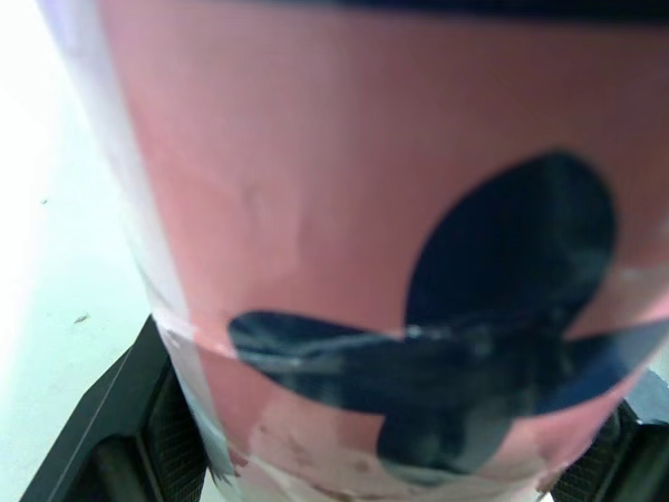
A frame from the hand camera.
distance from camera to the spot at pixel (620, 475)?
A: 10.8 cm
B: 6.3 cm
Answer: B
The spot at pixel (162, 372) — depth?
A: 11.1 cm
B: 19.3 cm
C: 6.4 cm
Answer: C
What is the depth value of the spot at pixel (45, 267)?
A: 55.3 cm
B: 27.1 cm
C: 13.3 cm
Answer: C
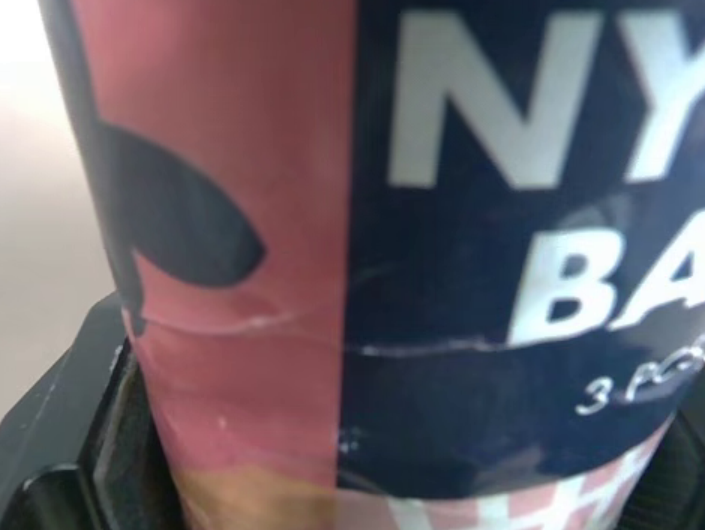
distance from camera to the spot at pixel (656, 469)?
A: 0.8 cm
B: 3.3 cm
C: 1.6 cm
D: 6.7 cm
Answer: D
The spot at pixel (146, 460) — depth?
A: 1.0 cm
B: 3.3 cm
C: 6.2 cm
D: 1.8 cm
Answer: C
What is the depth value of the spot at pixel (186, 481)?
A: 6.2 cm
B: 2.9 cm
C: 9.1 cm
D: 4.2 cm
Answer: A
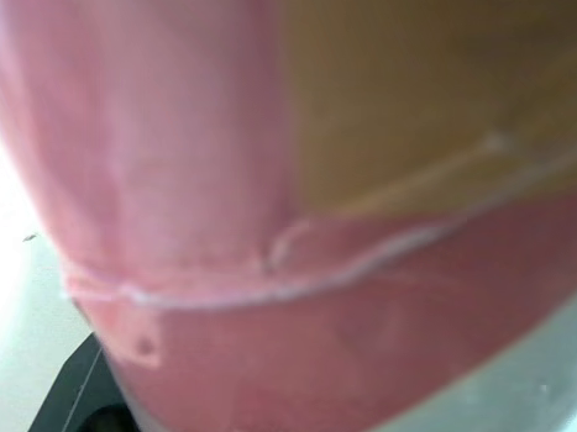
distance from camera to the spot at pixel (31, 311)?
A: 28.8 cm
B: 19.1 cm
C: 12.6 cm
D: 43.4 cm
Answer: C
The spot at pixel (98, 372) — depth?
A: 32.5 cm
B: 7.3 cm
C: 15.4 cm
Answer: B
What is the depth value of the spot at pixel (488, 388)?
A: 6.5 cm
B: 9.3 cm
Answer: B
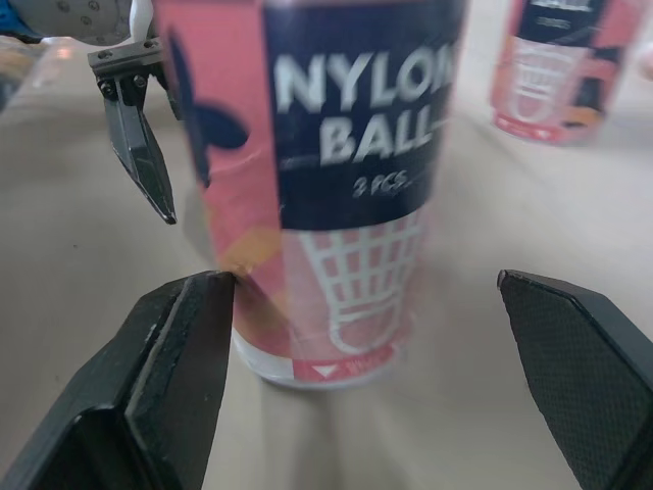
distance from camera to the spot at pixel (593, 475)?
A: 6.8 cm
B: 14.5 cm
Answer: A
The spot at pixel (243, 129) — depth?
A: 2.7 cm
B: 7.1 cm
C: 1.7 cm
D: 4.4 cm
Answer: B
What is the depth value of the spot at pixel (272, 298)?
A: 9.6 cm
B: 5.7 cm
Answer: A
